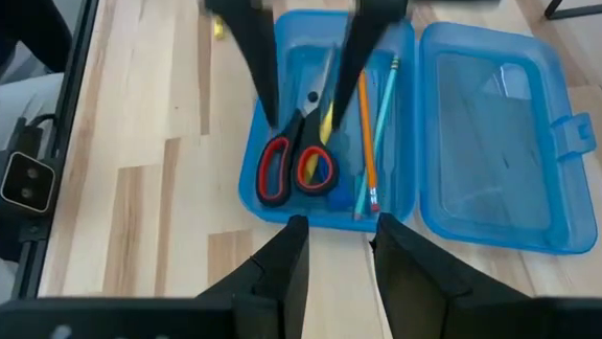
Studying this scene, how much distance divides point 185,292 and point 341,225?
5.32 inches

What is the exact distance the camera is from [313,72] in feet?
1.170

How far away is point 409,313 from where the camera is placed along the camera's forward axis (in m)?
0.075

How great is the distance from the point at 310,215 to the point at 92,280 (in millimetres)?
187

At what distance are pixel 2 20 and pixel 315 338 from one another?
1.304 m

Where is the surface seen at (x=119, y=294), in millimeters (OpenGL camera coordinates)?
(-145, -100, -273)

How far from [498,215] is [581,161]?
3.75 inches

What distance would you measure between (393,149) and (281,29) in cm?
16.8

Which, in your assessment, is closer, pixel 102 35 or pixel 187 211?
pixel 187 211

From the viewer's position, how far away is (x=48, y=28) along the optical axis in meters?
1.086

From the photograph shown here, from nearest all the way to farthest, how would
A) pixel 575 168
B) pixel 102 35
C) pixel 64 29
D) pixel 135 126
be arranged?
pixel 575 168 → pixel 135 126 → pixel 102 35 → pixel 64 29

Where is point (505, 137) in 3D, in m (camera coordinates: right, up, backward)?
(0.191, 0.030, -0.311)

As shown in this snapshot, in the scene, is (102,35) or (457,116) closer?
(457,116)

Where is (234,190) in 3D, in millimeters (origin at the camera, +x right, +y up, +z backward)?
(-59, -19, -307)

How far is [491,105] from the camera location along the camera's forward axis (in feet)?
1.072

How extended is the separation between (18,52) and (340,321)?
1.447 meters

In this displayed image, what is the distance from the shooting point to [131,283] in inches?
10.88

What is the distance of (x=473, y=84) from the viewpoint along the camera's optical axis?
33.8 centimetres

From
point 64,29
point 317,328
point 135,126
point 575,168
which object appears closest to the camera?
point 317,328

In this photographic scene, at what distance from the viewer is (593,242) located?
0.259 m

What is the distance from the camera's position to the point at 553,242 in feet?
0.875

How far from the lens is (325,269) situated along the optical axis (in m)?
0.272

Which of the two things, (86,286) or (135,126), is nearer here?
(86,286)
